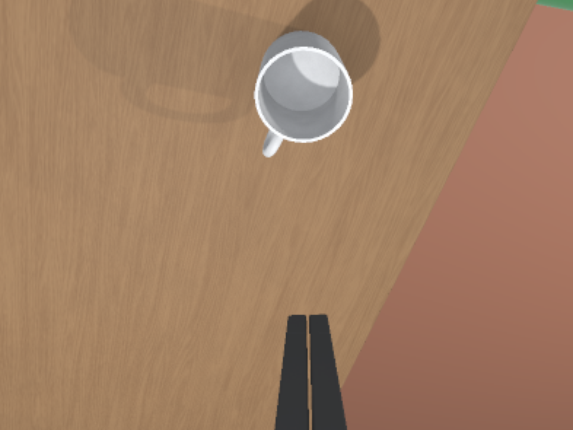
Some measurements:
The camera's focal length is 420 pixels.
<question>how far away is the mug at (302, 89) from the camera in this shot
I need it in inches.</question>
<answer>17.0</answer>
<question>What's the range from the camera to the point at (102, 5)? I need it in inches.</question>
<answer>15.5</answer>
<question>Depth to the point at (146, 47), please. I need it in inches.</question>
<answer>16.3</answer>
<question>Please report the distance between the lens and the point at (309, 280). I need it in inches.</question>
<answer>22.6</answer>
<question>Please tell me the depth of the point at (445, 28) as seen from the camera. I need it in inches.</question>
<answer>15.8</answer>
